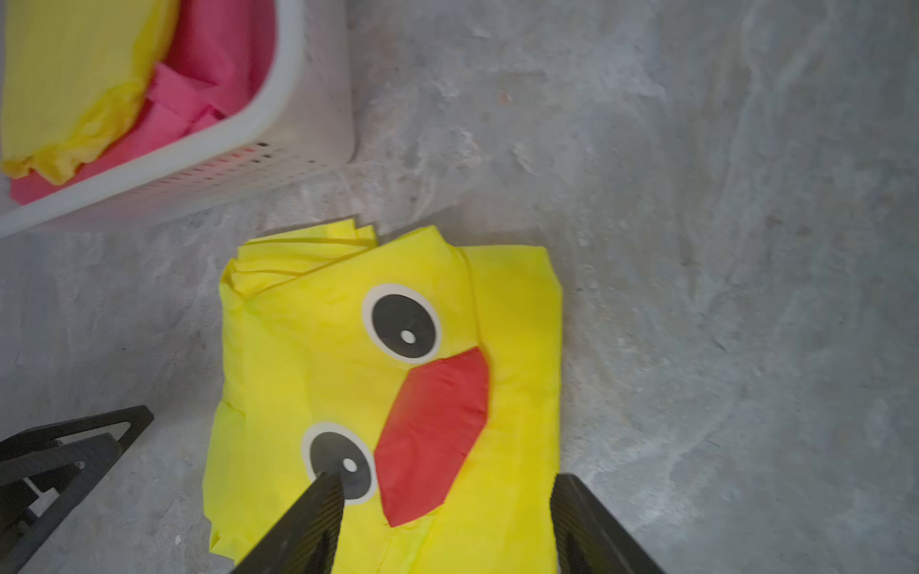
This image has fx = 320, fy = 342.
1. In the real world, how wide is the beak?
approx. 5.9 cm
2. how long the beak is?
approx. 12.3 cm
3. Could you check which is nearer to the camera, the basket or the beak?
the basket
